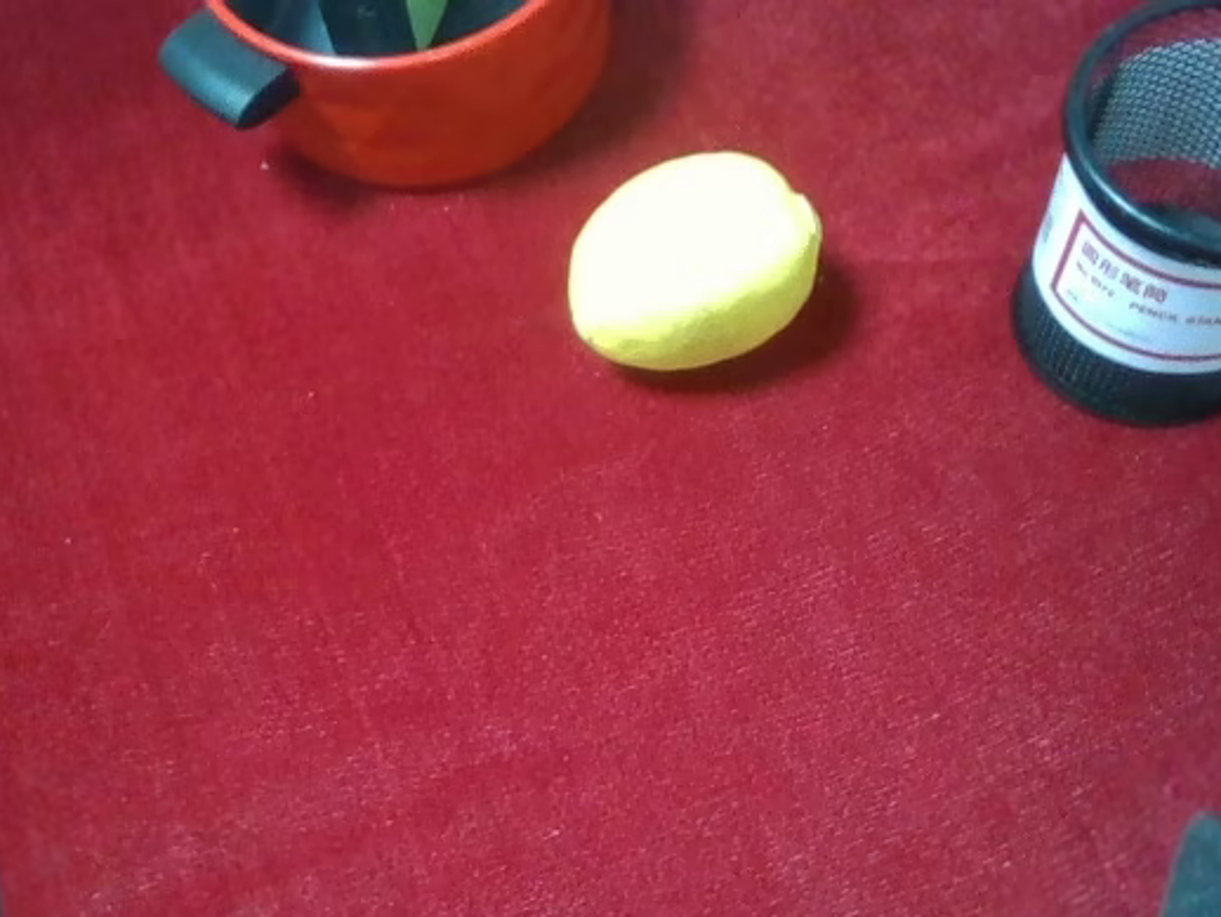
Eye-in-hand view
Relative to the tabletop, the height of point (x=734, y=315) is 0.040 meters.
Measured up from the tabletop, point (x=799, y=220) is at 0.049 meters.
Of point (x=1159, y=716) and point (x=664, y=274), point (x=1159, y=716) is lower.
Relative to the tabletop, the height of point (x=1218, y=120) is 0.052 meters.
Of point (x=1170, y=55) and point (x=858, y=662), point (x=858, y=662) is lower.
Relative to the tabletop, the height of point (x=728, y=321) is 0.038 meters.
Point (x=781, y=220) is 0.051 meters above the tabletop.
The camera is 0.417 meters above the tabletop.
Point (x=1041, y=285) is 0.033 meters above the tabletop.
